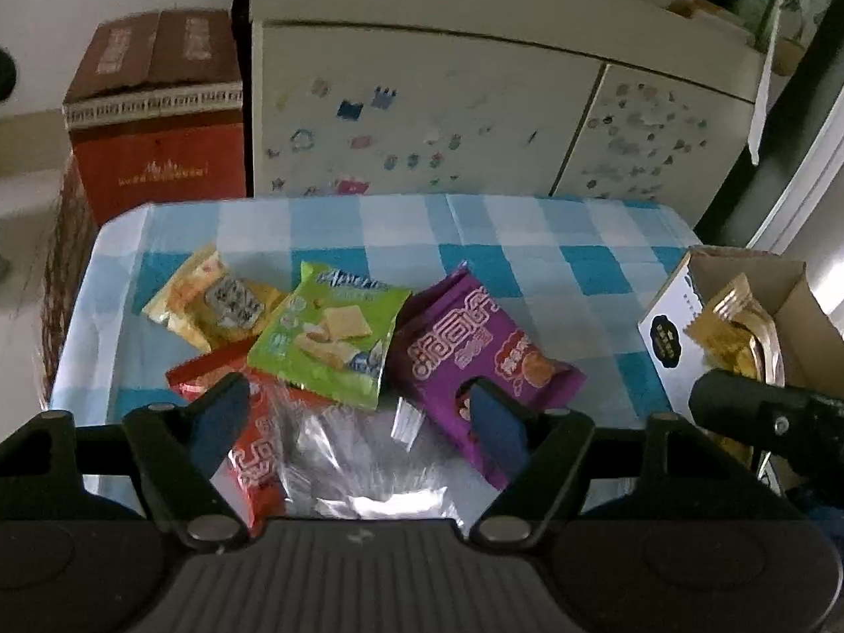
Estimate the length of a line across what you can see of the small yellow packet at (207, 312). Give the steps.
Real size ≈ 5.0 cm
Opposite edges: (188, 341), (234, 274)
Size in the image = √((234 - 188)² + (341 - 274)²) = 81 px
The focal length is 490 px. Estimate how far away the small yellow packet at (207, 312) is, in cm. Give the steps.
Distance = focal length × real size / size in the image = 490 × 5.0 / 81 = 30.2 cm
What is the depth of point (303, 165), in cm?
37.0
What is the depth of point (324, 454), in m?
0.228
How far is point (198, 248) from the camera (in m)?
0.341
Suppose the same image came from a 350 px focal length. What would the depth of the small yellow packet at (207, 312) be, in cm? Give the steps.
Distance = focal length × real size / size in the image = 350 × 5.0 / 81 = 21.6 cm
